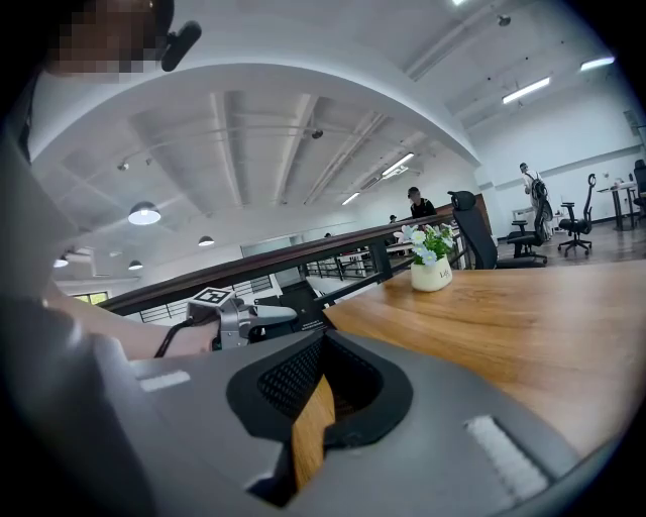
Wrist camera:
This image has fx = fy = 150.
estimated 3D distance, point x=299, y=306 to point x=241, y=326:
0.129 meters
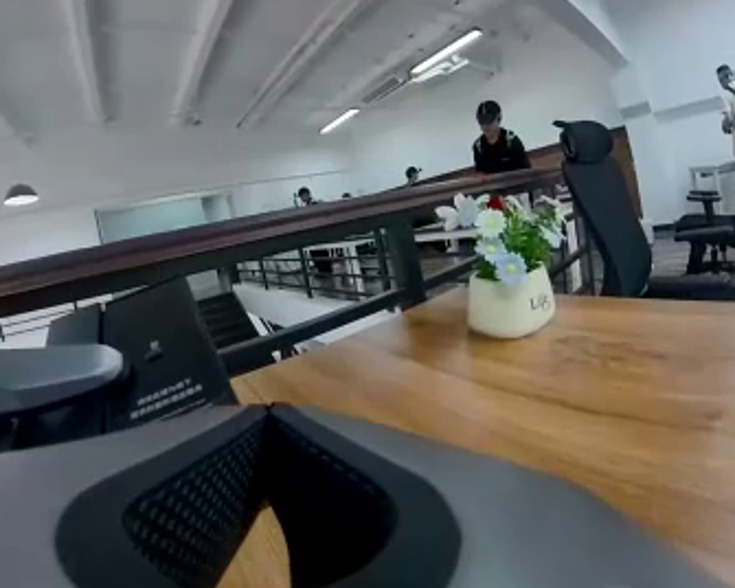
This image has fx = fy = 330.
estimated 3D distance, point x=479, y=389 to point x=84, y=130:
6.247 meters
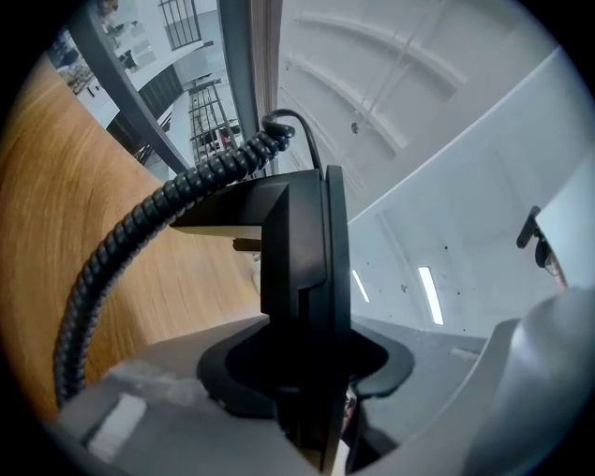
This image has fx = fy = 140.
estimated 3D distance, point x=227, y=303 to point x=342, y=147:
4.186 meters
